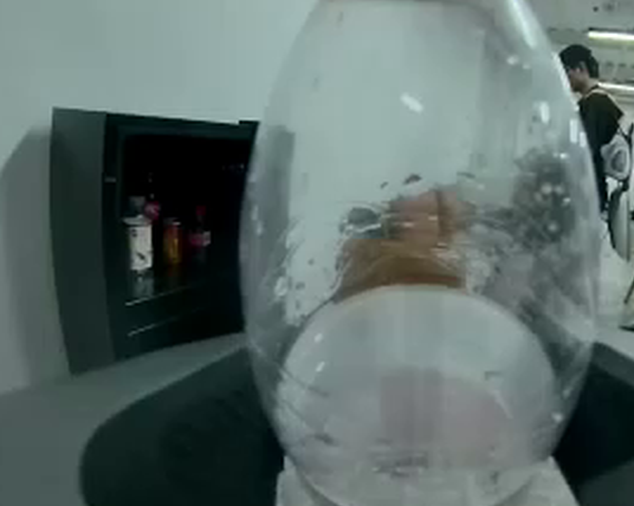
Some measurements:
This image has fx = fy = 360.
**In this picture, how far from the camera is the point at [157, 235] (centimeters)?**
around 99.3 centimeters

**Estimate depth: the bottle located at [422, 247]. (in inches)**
around 2.1 inches

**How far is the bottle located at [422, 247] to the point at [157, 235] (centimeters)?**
around 104.2 centimeters

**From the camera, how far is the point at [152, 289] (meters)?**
around 0.869 meters

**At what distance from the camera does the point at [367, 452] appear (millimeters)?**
around 68 millimeters

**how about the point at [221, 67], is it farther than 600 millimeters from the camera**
yes

